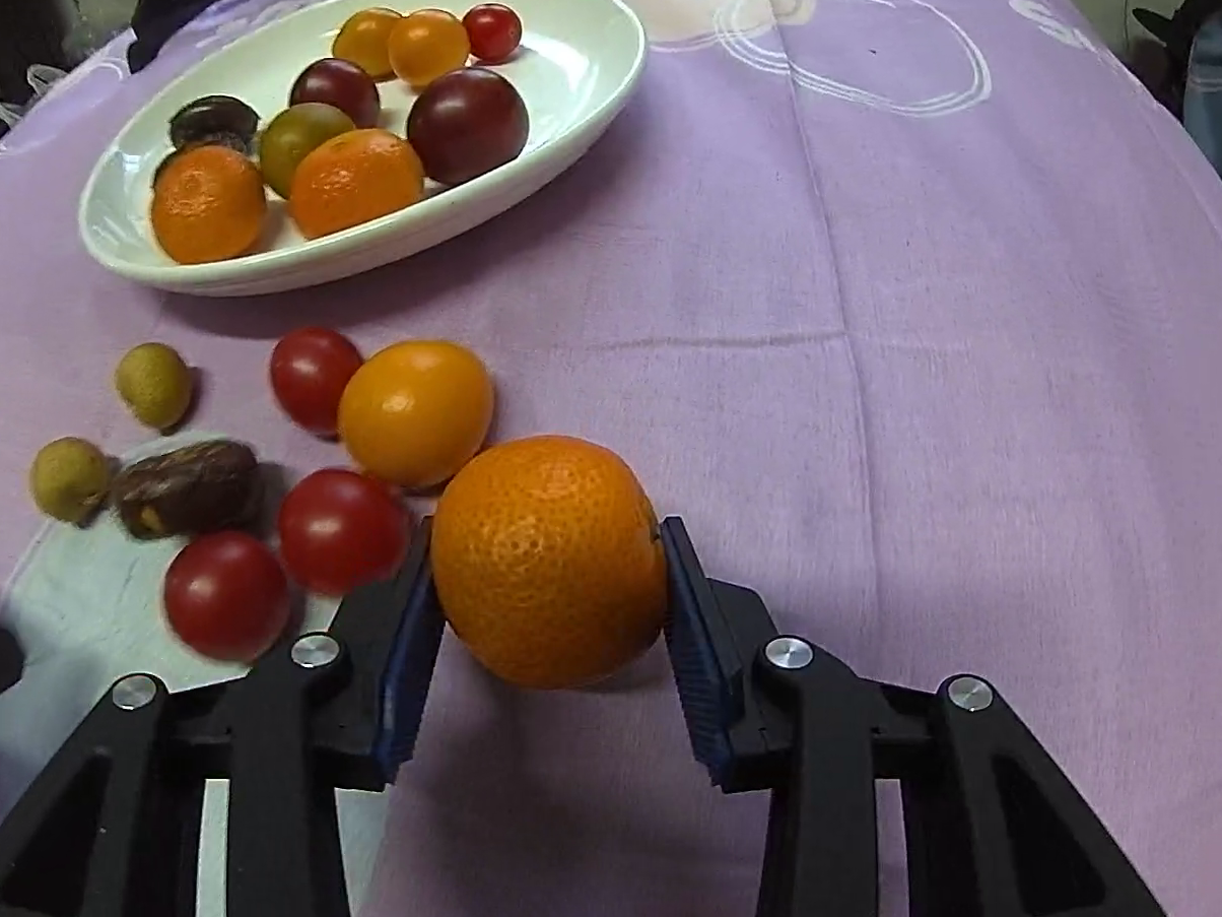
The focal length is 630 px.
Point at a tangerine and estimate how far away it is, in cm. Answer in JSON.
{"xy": [548, 561], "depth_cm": 9.1}
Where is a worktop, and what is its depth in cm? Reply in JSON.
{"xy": [957, 345], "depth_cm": 15.6}
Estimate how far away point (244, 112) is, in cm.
23.6
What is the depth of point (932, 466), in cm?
13.7
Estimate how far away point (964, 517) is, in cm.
12.7
